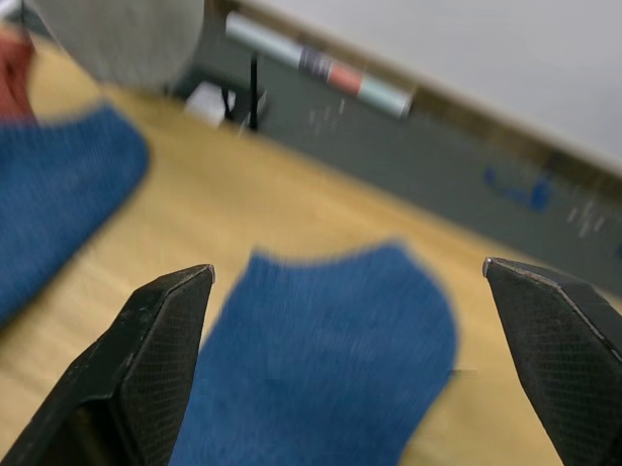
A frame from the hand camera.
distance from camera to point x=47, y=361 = 5.9 in
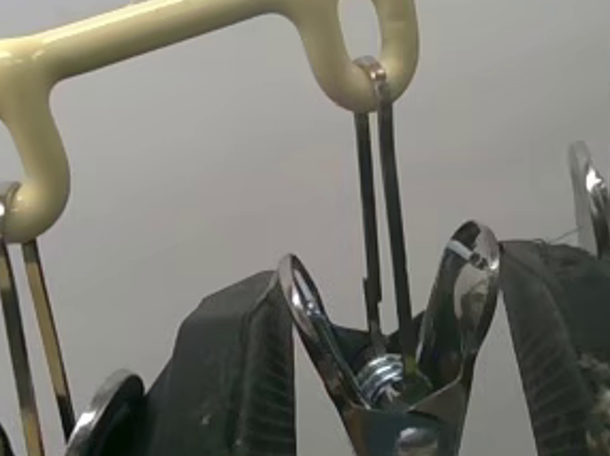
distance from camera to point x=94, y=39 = 4.3 in
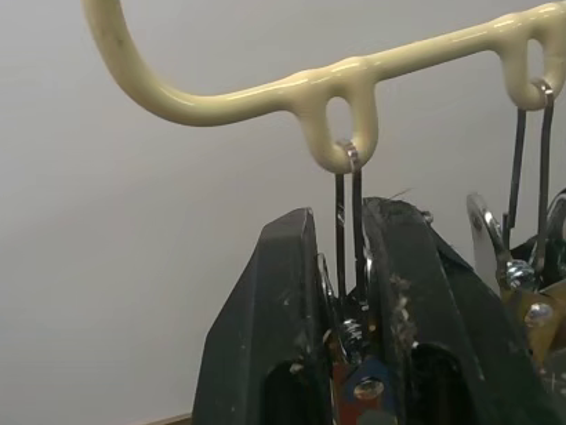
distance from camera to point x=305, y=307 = 2.9 in
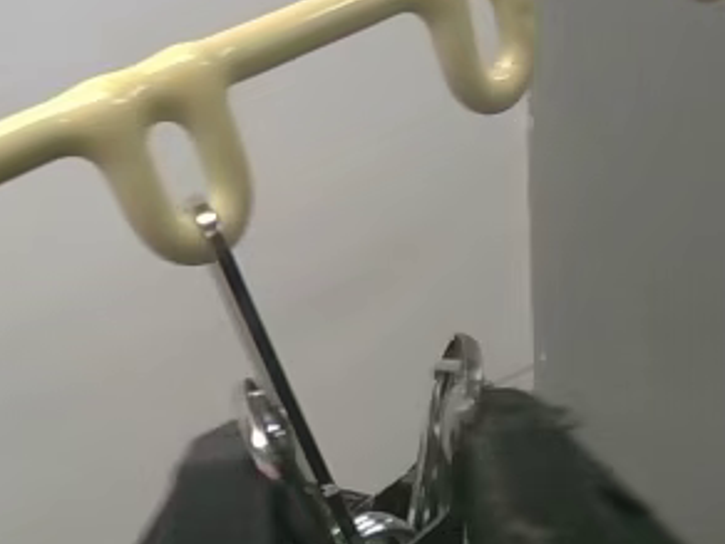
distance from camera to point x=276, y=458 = 3.8 in
